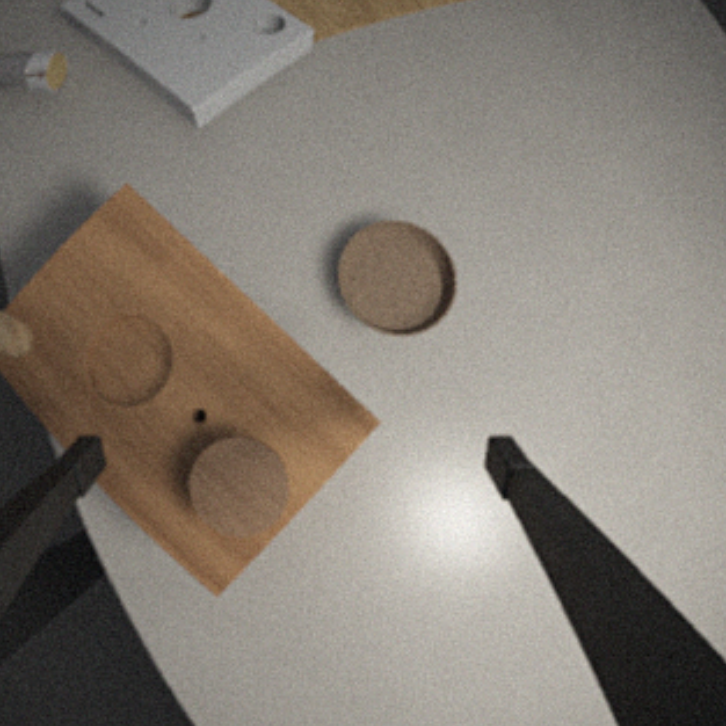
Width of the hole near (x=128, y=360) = 33mm
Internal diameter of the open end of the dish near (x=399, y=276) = 56mm
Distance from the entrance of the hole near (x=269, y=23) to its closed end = 12mm
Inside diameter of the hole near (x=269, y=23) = 18mm
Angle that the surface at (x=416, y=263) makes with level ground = 1 degree
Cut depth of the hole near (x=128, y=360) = 5mm
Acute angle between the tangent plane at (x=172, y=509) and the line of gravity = 90 degrees
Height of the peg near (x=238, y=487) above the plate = 11mm
